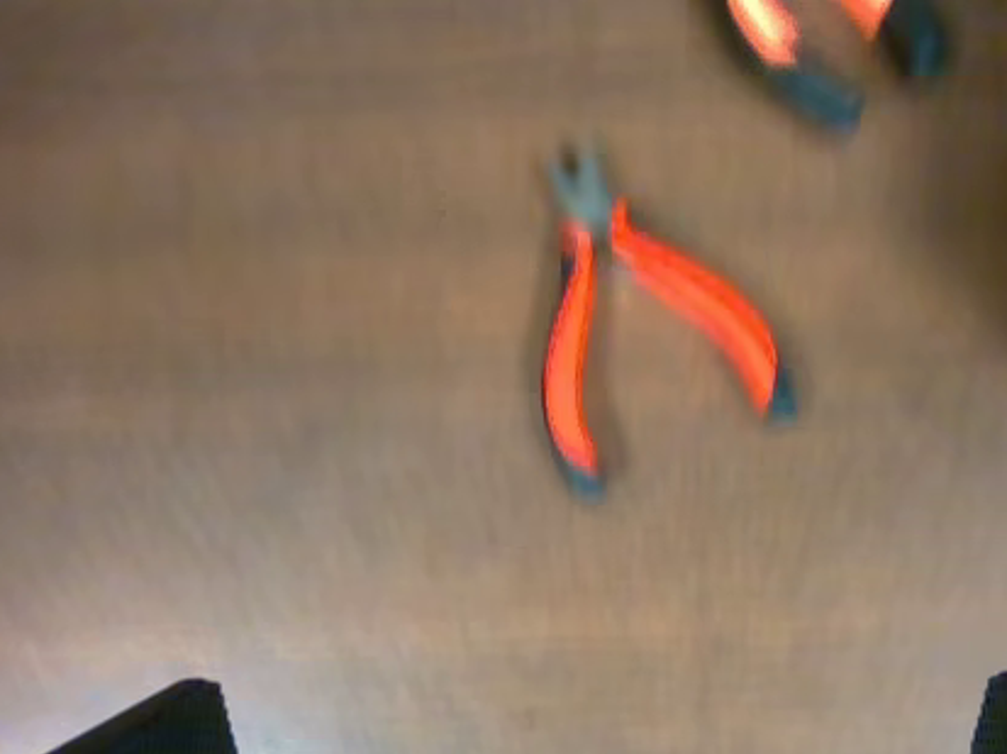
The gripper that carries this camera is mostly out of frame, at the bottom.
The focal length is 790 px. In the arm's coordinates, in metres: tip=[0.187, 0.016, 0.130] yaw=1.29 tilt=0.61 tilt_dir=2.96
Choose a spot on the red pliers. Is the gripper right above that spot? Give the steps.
Red pliers: at (686, 286)
Going straight down, the gripper lands at: (637, 626)
Error right in the image ≈ 0.015 m
Error up in the image ≈ 0.101 m
Image right, in the arm's axes = (cos(yaw), sin(yaw)) = (cos(1.29), sin(1.29)) = (0.277, 0.961)
Image up, in the arm's axes = (-sin(yaw), cos(yaw)) = (-0.961, 0.277)
Move = error right × image right + error up × image up = 0.015 × (0.277, 0.961) + 0.101 × (-0.961, 0.277) = (-0.093, 0.042) m
Goal = tip + move = (0.187, 0.016) + (-0.093, 0.042) = (0.094, 0.058) m
Distance to move = √((-0.093)² + 0.042²) = 0.102 m
Lined up (within 0.02 m)? 0.102 ≥ 0.02, so no
